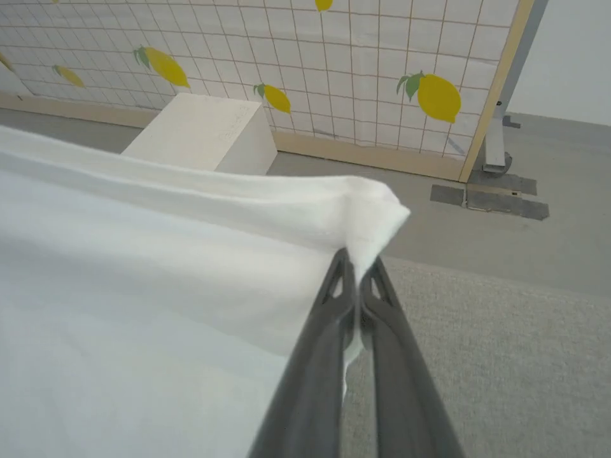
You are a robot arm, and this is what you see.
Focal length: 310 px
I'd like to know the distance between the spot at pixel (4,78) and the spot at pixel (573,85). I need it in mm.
Around 1539mm.
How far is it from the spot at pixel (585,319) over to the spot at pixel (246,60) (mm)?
Around 676mm.
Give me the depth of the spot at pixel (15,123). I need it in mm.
Around 1106mm.
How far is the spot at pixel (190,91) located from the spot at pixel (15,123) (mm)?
Around 762mm.
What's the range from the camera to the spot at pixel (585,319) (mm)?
Around 175mm.
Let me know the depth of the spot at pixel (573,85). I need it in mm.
Around 585mm.
